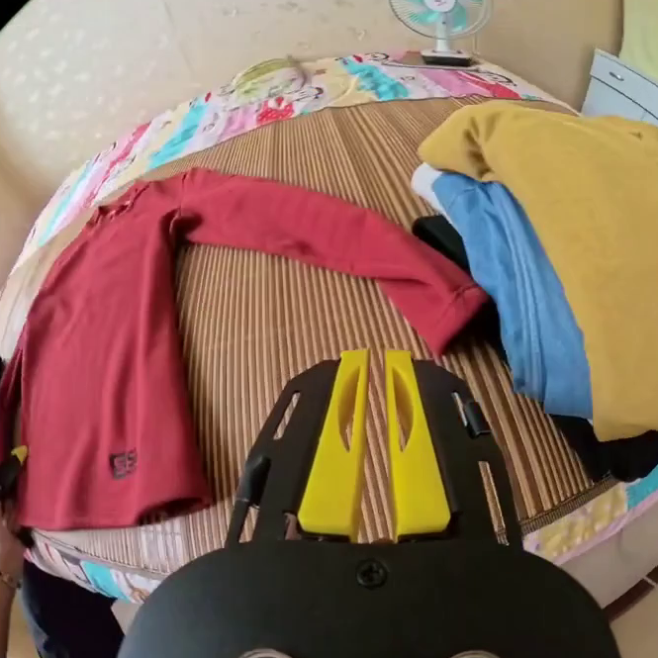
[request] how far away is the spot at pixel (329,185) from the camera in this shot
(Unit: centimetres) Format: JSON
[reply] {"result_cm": 42.2}
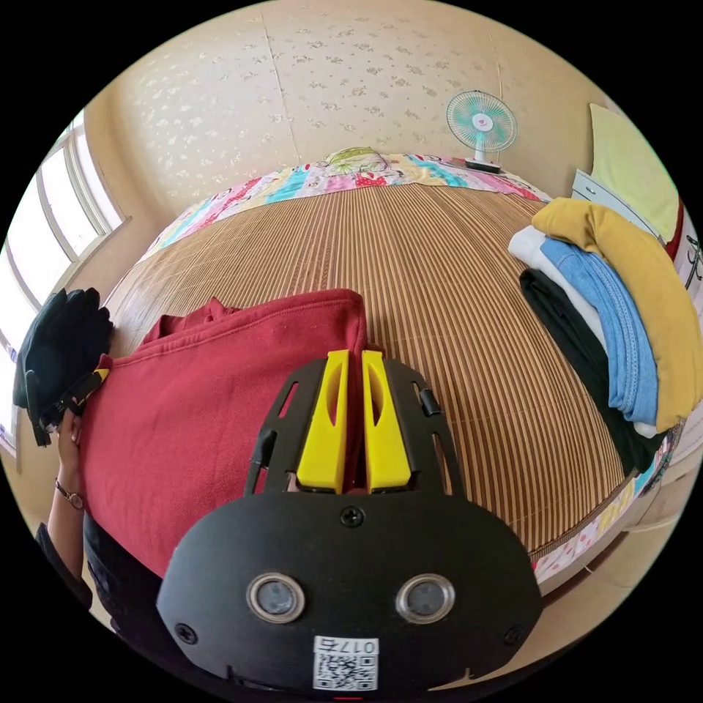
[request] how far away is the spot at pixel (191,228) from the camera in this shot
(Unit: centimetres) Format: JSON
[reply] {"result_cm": 67.4}
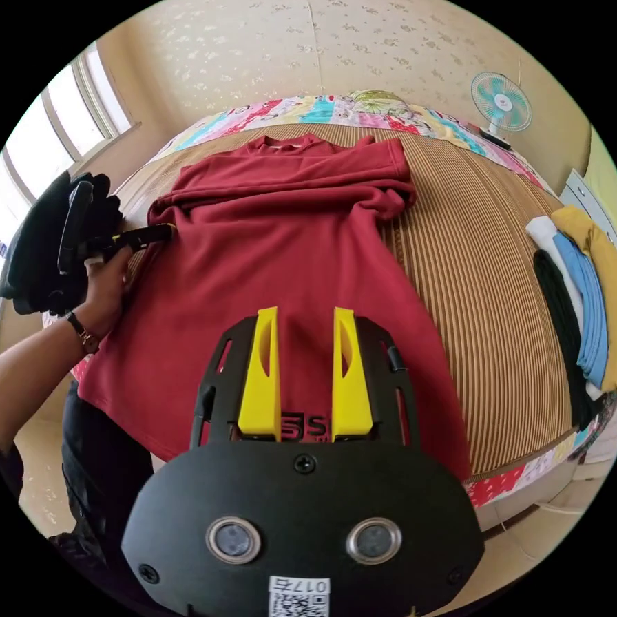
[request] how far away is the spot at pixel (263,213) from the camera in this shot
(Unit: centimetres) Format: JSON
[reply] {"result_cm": 27.2}
